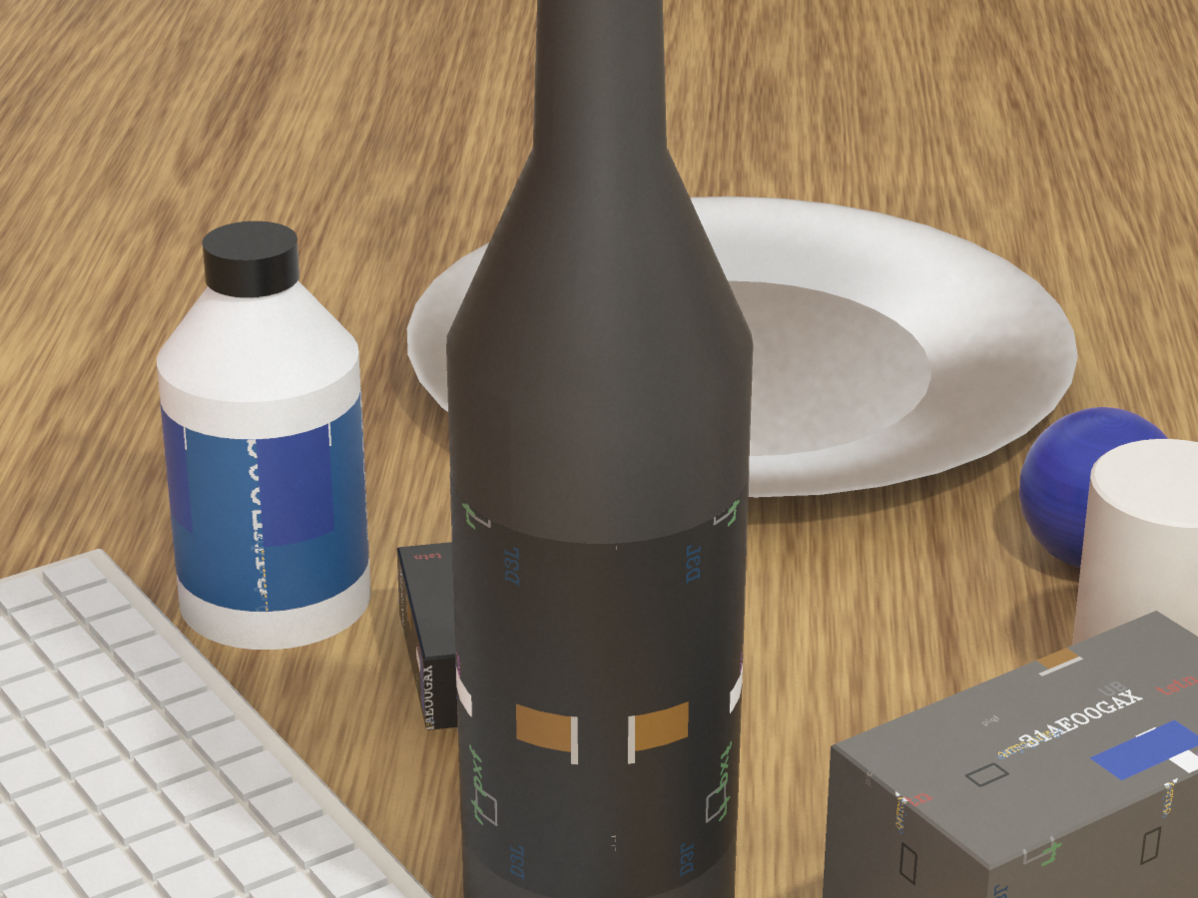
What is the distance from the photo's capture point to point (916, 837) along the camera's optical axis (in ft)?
2.13

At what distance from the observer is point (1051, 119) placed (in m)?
1.26

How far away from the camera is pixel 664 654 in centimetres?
64.0

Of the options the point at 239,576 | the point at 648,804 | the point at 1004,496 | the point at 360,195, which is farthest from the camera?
the point at 360,195

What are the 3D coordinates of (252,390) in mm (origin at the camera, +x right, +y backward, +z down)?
(-109, -805, -18)

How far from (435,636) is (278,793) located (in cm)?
8.1

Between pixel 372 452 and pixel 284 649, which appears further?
pixel 372 452

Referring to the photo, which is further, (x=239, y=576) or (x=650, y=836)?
(x=239, y=576)

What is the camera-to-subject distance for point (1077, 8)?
1402 mm

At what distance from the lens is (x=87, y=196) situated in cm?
117.8

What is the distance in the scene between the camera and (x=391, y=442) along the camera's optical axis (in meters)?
0.97

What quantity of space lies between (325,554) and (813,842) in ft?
0.63

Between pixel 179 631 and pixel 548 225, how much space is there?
0.29 meters

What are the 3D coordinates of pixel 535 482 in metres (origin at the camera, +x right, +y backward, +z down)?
(-0.015, -0.616, 0.008)

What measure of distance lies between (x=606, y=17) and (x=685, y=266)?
2.52 inches

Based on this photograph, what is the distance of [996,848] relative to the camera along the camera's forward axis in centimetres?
63.2

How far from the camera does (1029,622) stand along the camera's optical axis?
86.5 centimetres

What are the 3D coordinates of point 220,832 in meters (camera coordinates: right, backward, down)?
(-0.109, -0.737, 0.110)

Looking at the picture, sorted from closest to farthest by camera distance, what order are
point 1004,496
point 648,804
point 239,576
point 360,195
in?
point 648,804 < point 239,576 < point 1004,496 < point 360,195

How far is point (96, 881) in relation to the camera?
717mm

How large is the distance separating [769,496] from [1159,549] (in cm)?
17.8

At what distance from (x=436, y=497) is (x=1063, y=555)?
0.745ft

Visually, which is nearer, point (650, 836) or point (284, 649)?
point (650, 836)
